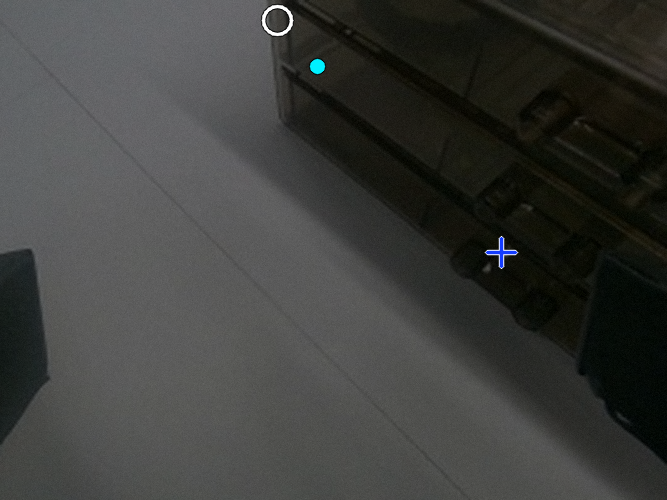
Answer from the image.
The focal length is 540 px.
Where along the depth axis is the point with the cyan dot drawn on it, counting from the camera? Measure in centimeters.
19.2 centimetres
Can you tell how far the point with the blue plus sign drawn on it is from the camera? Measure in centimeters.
18.3 centimetres
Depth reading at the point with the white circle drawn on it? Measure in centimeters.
19.0 centimetres
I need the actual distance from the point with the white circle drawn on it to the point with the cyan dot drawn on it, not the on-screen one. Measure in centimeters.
2.2 centimetres
